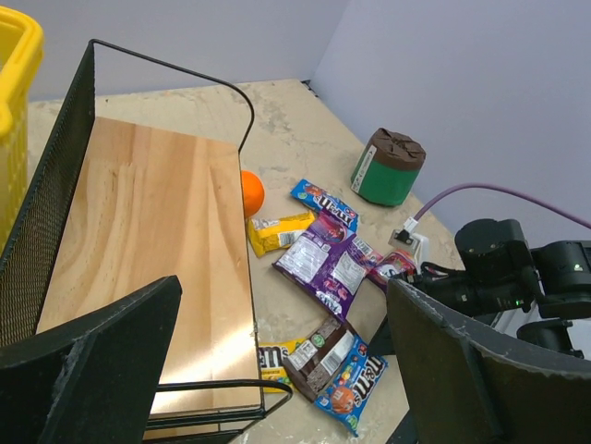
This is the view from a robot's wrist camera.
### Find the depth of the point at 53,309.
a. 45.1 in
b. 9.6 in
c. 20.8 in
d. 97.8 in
b

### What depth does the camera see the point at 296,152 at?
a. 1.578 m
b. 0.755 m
b

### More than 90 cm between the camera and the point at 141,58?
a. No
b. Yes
a

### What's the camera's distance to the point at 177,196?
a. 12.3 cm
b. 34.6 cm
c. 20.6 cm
b

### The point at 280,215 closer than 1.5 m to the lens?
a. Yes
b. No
a

